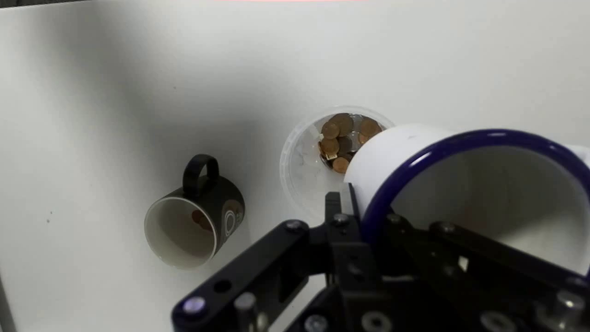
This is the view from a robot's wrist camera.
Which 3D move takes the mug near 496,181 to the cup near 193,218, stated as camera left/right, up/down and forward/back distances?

0.248 m left; 0.064 m down; 0.261 m forward.

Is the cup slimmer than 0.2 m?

Yes.

